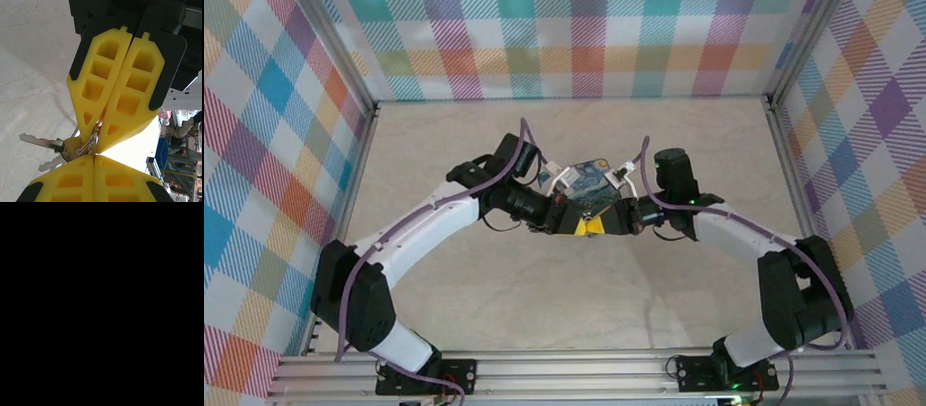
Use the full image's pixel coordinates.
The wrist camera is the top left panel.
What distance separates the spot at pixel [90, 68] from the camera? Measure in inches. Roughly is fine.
About 3 inches.
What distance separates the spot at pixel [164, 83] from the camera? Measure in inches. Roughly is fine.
About 3 inches.
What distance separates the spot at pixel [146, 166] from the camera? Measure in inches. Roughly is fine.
About 32 inches.
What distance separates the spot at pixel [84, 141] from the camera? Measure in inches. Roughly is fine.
About 3 inches.
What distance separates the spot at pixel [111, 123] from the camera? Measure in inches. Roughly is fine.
About 3 inches.
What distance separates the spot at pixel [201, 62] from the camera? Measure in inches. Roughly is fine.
About 5 inches.
